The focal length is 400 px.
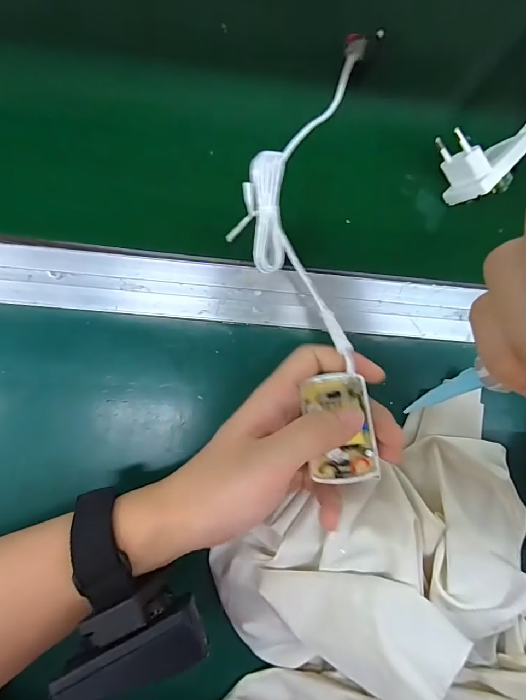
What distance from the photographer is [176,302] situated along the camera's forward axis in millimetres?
276

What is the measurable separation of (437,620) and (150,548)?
0.541 feet

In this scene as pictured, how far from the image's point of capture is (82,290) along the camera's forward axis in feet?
0.90

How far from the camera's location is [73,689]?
185 mm

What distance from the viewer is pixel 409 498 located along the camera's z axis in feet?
0.82

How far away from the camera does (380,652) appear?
21.6 centimetres

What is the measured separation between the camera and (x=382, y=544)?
24.4 centimetres

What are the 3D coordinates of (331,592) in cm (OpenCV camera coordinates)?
(4.0, 14.0, 23.1)

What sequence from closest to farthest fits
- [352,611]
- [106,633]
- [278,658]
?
[106,633] < [352,611] < [278,658]

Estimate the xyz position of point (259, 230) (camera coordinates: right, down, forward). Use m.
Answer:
(-0.002, -0.080, 0.266)

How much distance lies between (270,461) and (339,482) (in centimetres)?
5.8

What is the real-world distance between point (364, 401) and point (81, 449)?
7.31 inches

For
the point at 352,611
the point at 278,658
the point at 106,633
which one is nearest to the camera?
the point at 106,633

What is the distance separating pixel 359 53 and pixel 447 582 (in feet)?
1.20

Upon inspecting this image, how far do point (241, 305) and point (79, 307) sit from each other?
109 mm

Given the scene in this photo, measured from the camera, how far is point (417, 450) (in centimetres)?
27.3

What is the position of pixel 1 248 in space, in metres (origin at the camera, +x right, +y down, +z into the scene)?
(-0.173, -0.067, 0.265)

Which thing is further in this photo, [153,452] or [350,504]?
[153,452]

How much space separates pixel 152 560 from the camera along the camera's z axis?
0.21 m

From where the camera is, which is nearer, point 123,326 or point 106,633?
point 106,633

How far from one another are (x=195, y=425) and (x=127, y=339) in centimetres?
7.5

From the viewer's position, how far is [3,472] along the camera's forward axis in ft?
0.83

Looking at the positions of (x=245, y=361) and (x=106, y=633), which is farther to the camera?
(x=245, y=361)
